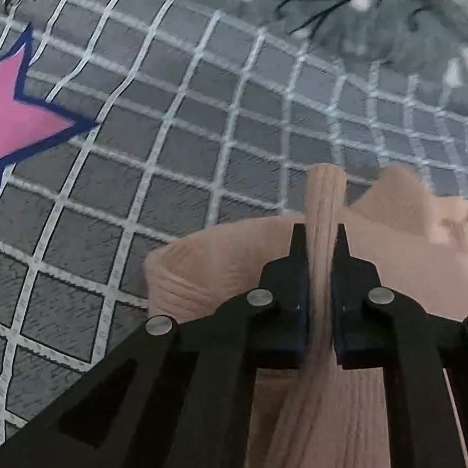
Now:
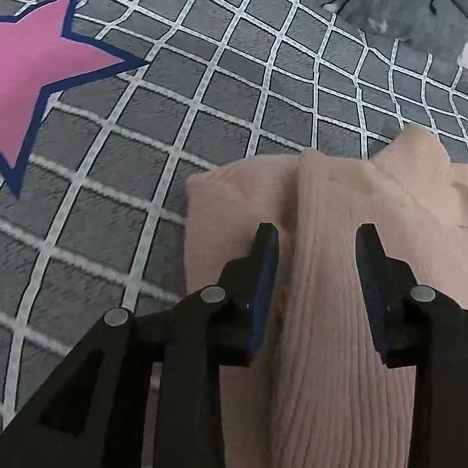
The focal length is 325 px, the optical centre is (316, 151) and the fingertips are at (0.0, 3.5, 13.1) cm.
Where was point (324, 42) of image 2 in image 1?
[294, 76]
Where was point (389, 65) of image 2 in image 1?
[366, 93]
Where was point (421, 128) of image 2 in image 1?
[405, 162]
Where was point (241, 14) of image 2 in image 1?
[199, 55]
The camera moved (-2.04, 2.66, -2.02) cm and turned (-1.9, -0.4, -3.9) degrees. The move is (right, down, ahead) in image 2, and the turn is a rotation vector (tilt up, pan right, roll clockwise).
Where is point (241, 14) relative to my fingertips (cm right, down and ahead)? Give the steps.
Same point in image 1: (199, 55)
Lens distortion: noticeable, but triangulation still works here
Corrected for the turn = (199, 55) rotated by (1.9, 0.4, 3.9) degrees = (208, 36)
Disparity in x = 208 - 241 = -33 px
Pixels from centre = 208 - 316 = -108 px
Depth = (focal length * move right - pixels from centre * move ahead) / disparity = (325 * (-2.04) - (-108) * (-2.02)) / (-33) = (-663 - 218.16) / (-33) = -881.16 / (-33) = 26.7 cm
Right of the camera ≈ -6.8 cm
Down from the camera ≈ -12.3 cm
From the fingertips = (right, down, depth) - fingertips = (-6.8, -12.3, 26.7) - (0.0, 3.5, 13.1) = (-6.8, -15.8, 13.6) cm
Between the fingers? no
